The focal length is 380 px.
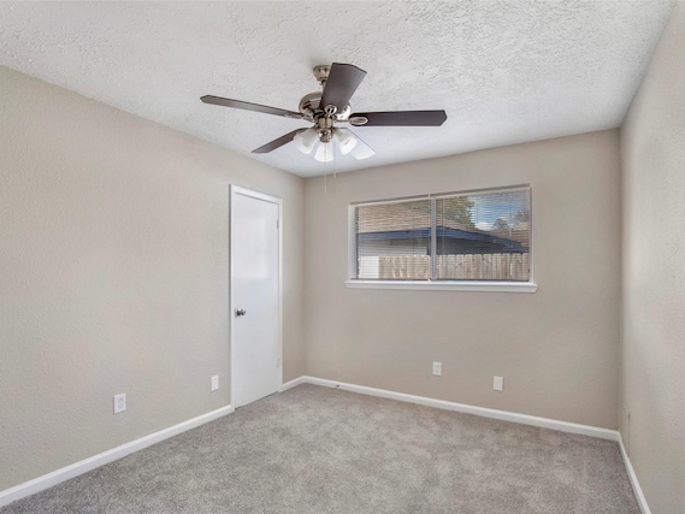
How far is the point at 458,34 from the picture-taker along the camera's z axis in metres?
1.79

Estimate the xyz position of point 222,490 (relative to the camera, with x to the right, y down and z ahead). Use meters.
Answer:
(-0.70, 1.36, 2.23)

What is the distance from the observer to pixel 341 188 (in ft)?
14.0

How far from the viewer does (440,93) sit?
7.80 feet

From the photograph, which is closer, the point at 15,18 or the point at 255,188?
the point at 15,18

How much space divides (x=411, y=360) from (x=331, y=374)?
982 millimetres

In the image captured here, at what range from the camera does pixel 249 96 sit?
2.39m

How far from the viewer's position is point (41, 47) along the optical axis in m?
1.88

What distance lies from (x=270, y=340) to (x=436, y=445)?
194 cm

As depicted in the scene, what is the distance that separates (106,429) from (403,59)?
2.93m

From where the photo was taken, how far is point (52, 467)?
2243 millimetres

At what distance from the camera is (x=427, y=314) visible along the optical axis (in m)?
3.71

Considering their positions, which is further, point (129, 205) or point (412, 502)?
point (129, 205)

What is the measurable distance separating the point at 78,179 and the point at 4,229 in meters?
0.51

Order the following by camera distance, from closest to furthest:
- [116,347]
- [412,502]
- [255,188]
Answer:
[412,502], [116,347], [255,188]

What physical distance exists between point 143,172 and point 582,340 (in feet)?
11.7

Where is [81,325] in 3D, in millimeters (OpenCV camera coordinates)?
(-1660, 435, 2404)

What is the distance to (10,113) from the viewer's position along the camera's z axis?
2091 millimetres

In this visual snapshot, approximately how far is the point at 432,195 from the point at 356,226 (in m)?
0.92

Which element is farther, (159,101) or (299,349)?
(299,349)

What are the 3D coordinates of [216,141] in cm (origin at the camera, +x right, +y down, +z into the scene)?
(-109, -100, 329)

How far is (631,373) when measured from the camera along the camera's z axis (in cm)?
246

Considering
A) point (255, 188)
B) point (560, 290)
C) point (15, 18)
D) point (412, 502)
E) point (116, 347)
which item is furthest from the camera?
point (255, 188)
